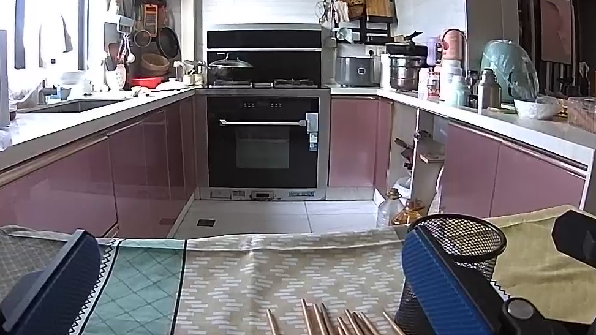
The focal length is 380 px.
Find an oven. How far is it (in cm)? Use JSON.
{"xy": [266, 138], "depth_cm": 254.4}
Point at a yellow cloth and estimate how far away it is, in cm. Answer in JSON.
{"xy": [549, 279], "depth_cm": 30.7}
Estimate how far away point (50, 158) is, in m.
0.801
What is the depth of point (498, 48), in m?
1.528
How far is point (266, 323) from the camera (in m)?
0.312
